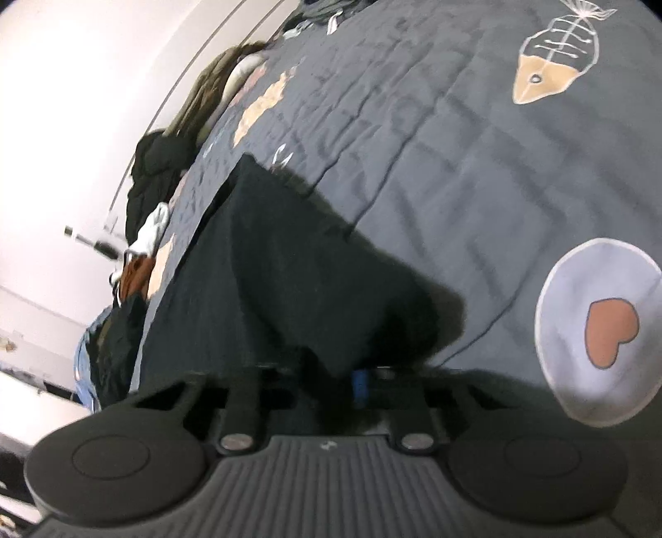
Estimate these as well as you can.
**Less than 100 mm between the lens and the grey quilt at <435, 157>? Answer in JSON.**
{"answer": false}

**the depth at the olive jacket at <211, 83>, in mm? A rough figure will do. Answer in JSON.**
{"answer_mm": 1089}

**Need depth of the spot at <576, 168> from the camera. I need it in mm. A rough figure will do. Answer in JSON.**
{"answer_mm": 98}

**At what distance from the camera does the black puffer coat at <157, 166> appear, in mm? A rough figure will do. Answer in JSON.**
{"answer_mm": 1152}

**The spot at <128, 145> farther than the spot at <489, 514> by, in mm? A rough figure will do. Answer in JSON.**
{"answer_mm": 1292}

